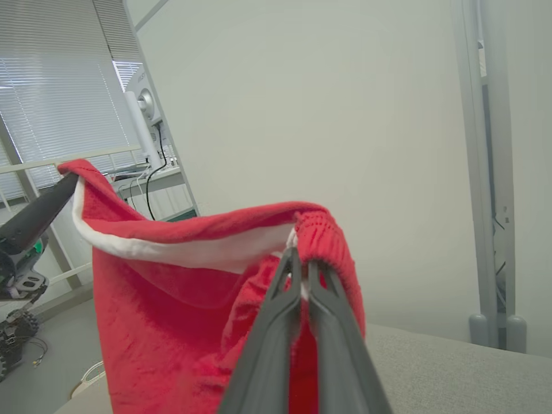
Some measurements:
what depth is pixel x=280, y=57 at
800 mm
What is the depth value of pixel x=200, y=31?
985 mm
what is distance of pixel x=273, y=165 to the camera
905 mm
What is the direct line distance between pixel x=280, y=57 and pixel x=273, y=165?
294 mm
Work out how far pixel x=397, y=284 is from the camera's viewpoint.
705 mm
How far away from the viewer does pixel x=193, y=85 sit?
1079 mm
